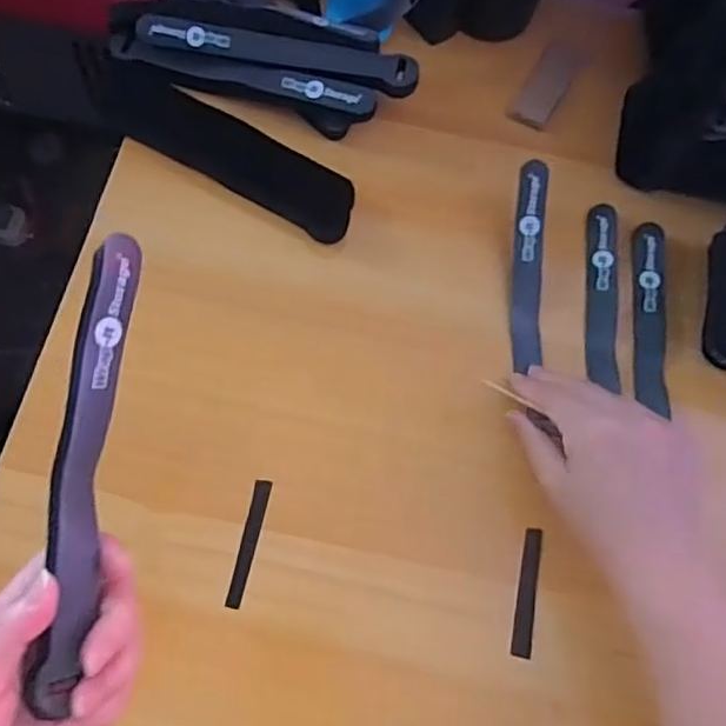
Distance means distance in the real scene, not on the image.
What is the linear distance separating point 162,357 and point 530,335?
9.78 inches

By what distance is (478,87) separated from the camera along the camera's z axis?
545 mm

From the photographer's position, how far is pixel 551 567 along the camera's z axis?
1.436 feet

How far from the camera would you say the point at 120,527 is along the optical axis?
394mm

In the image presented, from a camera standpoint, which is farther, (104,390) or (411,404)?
(411,404)

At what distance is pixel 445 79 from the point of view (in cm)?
54.2

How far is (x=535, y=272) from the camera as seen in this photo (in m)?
0.48

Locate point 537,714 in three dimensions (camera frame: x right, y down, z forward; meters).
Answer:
(0.101, 0.209, 0.425)

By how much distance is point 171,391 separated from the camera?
0.47 metres

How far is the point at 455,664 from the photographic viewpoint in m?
0.44

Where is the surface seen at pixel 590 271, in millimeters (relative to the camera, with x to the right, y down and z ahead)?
(155, -64, 491)

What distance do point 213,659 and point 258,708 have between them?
40 millimetres

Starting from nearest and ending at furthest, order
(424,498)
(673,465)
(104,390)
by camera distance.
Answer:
(104,390) < (673,465) < (424,498)

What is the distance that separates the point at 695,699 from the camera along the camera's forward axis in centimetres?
36.2

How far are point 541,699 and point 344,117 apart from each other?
39.8cm

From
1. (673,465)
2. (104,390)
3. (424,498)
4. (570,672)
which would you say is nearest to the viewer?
(104,390)

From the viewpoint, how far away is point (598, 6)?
602mm

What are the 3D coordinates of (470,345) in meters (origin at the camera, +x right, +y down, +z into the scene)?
(0.070, -0.012, 0.472)

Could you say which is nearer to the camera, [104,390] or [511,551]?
[104,390]

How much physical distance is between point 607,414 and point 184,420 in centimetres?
27.1

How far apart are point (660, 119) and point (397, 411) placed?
280 mm

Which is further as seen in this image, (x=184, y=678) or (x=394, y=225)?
(x=394, y=225)

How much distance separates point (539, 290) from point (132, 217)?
281 millimetres
